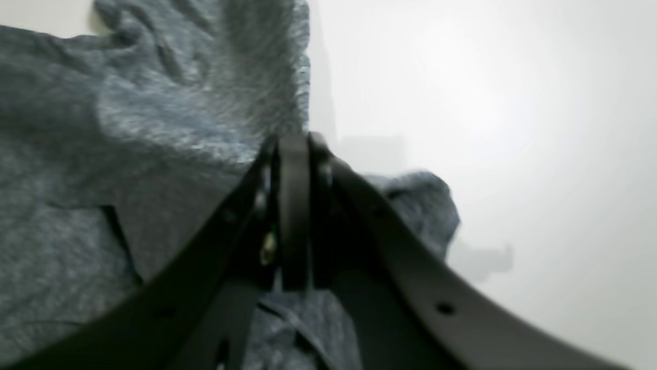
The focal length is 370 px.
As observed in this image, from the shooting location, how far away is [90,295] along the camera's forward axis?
0.626 feet

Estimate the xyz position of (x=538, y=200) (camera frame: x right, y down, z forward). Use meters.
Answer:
(0.139, 0.010, 0.256)

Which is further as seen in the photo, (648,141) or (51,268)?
(648,141)

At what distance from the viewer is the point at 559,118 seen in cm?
26.0

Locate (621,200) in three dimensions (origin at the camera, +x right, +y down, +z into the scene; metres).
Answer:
(0.197, 0.010, 0.261)

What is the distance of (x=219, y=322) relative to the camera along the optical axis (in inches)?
2.53

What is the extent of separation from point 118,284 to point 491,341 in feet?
0.651

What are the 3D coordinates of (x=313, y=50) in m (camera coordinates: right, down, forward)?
(-0.011, -0.092, 0.246)

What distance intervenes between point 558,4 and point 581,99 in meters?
0.072

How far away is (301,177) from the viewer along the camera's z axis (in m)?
0.095

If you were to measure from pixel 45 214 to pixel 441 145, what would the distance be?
243 millimetres

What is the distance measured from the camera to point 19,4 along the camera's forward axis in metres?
0.230

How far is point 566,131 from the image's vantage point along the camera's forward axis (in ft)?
0.853

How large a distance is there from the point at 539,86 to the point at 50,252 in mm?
322

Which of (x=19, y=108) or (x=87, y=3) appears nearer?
(x=19, y=108)

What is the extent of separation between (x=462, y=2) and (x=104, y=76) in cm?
24.2

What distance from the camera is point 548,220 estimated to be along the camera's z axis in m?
0.256

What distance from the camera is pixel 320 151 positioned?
100 mm

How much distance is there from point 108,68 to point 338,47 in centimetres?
14.4

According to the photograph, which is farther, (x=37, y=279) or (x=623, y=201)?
(x=623, y=201)

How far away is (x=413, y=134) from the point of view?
24.9cm
